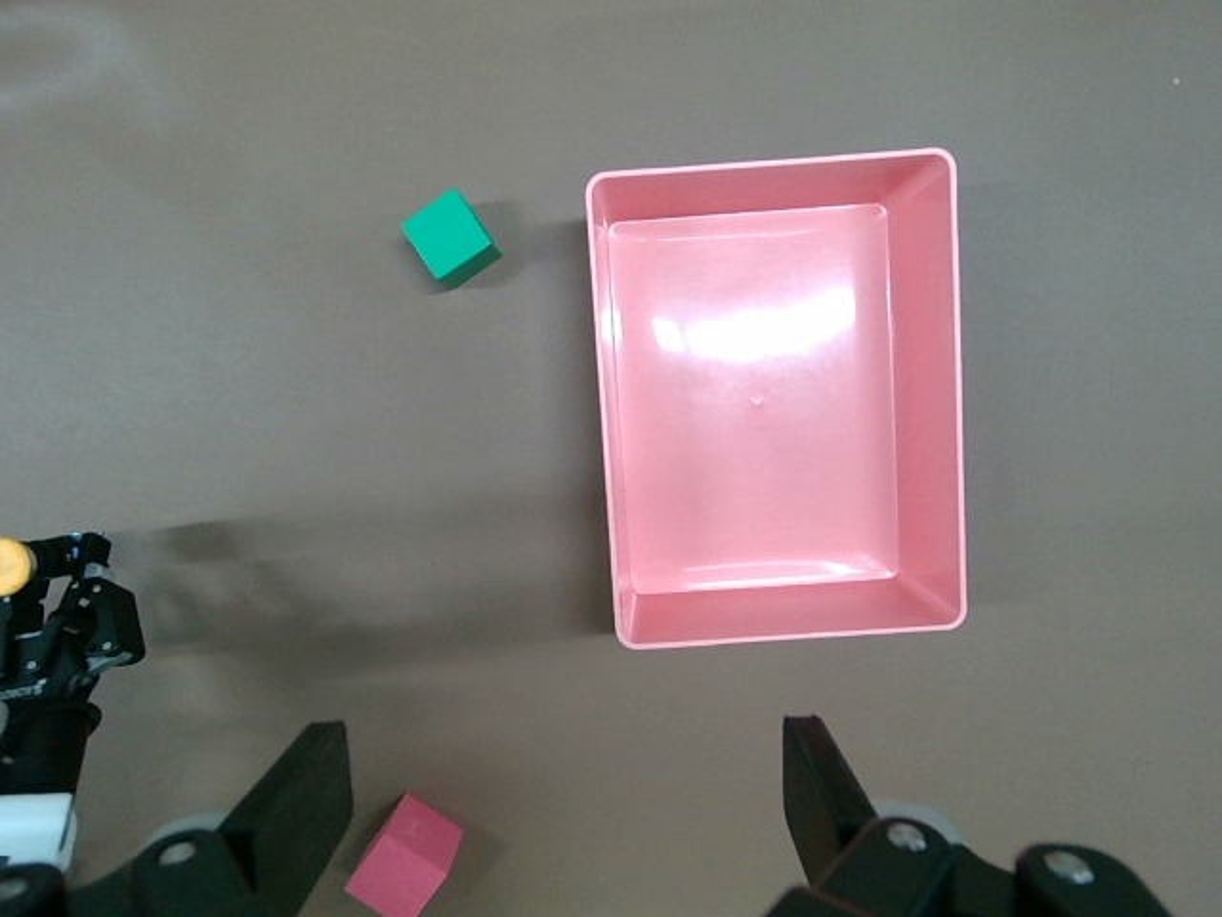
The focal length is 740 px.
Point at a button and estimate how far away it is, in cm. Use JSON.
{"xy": [10, 566], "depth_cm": 43.4}
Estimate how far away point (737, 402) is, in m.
0.584
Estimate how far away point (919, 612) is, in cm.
53.1
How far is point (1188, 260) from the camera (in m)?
0.562
